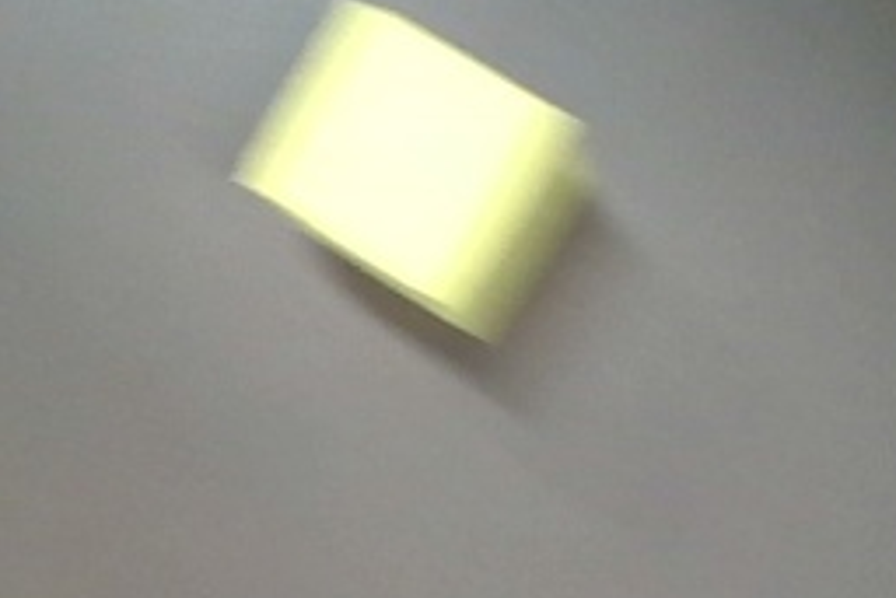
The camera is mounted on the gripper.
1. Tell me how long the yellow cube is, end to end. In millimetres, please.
104 mm
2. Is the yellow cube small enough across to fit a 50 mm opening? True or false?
false
